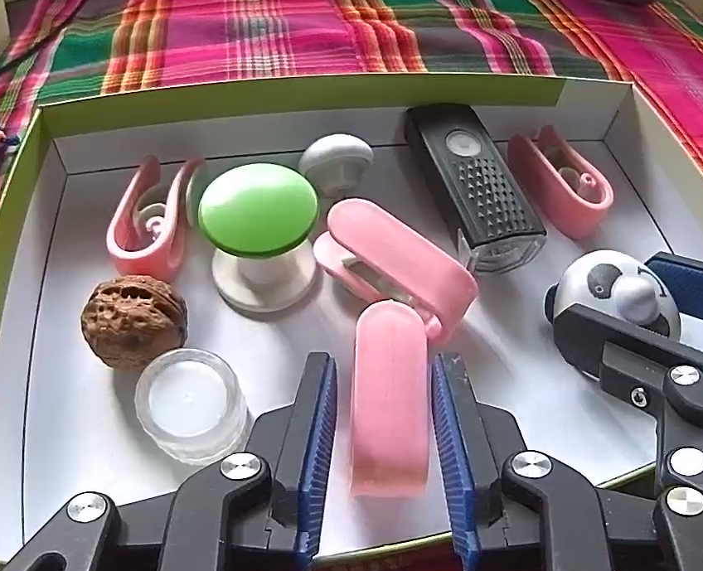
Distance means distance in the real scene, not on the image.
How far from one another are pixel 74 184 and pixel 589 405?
0.646 ft

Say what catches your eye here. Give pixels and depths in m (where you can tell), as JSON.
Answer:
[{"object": "clear jar", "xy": [189, 413]}, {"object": "walnut", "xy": [133, 321], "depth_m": 0.121}, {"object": "black light", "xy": [473, 189], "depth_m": 0.157}, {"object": "grey knob", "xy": [337, 162], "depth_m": 0.164}, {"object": "pink stapler", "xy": [399, 268], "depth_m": 0.137}, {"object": "green-topped knob", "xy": [259, 234], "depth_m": 0.132}]

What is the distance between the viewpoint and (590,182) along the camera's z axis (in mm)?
174

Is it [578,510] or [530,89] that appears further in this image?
[530,89]

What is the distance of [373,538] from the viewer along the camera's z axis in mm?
120

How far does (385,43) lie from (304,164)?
0.115 meters

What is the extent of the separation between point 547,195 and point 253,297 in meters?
0.112

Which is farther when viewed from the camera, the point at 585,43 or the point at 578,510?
the point at 585,43

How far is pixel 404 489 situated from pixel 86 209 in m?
0.143

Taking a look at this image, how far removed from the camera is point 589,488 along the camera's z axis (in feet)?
0.235

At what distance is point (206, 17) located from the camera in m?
0.247

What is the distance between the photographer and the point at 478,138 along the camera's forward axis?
17.1cm

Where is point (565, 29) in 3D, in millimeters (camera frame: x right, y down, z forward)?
(139, -166, 282)

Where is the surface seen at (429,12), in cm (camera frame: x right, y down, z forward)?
(4.5, -16.1, 26.9)

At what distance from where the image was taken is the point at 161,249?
14.3cm

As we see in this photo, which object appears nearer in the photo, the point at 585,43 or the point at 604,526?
the point at 604,526

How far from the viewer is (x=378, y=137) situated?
0.190 meters

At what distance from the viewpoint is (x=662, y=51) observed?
0.949ft
